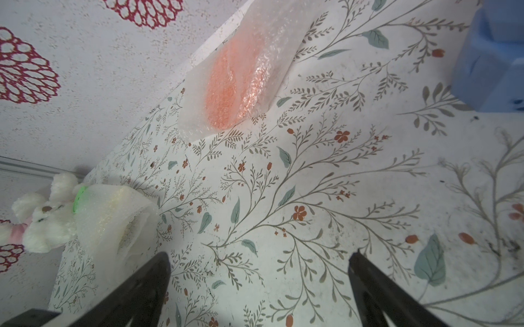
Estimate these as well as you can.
How far across, left or right, is the bubble wrap at [232, 85] from the jaws (metres)? A rough figure will do. Use a full sentence.

To be in line with the bubble wrap at [232, 85], the fingertips should slide 0.04 meters left.

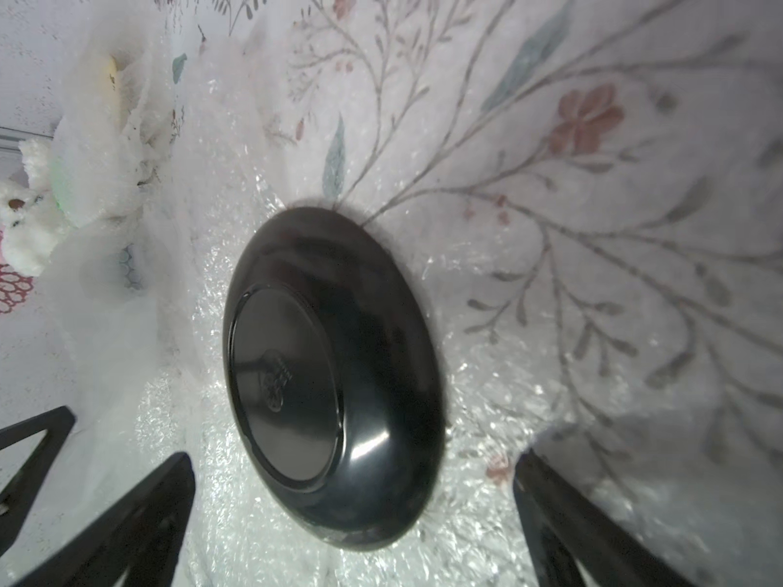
How far across, left or right, is the black plate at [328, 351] from the jaws (metres)? A rough figure will do. Use a full sentence.

To be in line with the black plate, the fingertips should slide 0.01 meters left.

